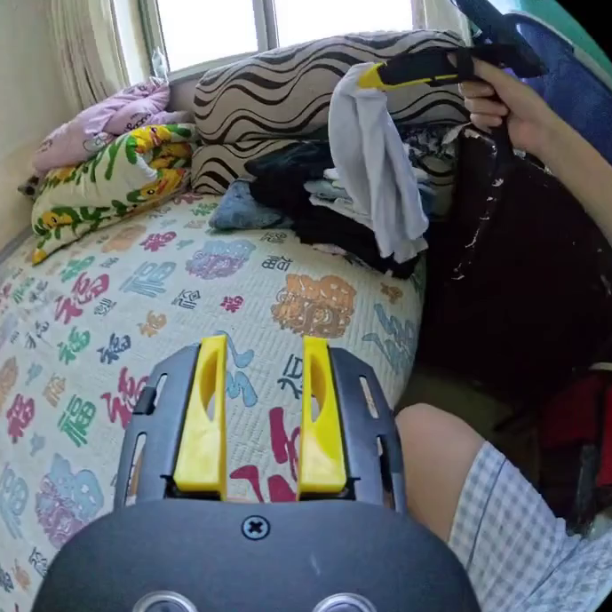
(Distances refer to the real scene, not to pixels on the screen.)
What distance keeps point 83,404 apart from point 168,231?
65.0cm

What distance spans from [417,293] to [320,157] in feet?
1.442

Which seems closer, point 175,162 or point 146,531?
point 146,531

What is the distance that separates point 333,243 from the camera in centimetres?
67.3

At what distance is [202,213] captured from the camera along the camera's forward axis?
0.870 meters

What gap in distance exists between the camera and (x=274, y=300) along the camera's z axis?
1.836 feet

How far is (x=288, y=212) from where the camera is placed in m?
0.746

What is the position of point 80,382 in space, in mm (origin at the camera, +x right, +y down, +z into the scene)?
(-494, 161, 385)

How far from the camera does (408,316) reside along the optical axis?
0.579 metres

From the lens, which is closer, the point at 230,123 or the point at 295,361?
the point at 295,361

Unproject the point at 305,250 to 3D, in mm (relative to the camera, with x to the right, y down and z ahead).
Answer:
(0, -154, 696)

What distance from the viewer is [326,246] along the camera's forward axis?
2.272 ft

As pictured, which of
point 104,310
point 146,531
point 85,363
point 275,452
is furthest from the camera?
point 104,310

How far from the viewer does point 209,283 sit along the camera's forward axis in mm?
595

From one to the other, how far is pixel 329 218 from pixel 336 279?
0.564ft

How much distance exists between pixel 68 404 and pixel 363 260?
2.563 ft

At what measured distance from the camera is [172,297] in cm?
56.2

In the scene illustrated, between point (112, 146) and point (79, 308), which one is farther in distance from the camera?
point (112, 146)

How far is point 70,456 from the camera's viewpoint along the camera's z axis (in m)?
0.279

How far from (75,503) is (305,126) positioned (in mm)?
1208

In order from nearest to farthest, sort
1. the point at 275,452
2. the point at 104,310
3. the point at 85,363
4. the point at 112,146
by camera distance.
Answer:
1. the point at 275,452
2. the point at 85,363
3. the point at 104,310
4. the point at 112,146

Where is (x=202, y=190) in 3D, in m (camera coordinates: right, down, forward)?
(-0.439, -0.528, 0.995)

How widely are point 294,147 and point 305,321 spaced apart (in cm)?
49.4
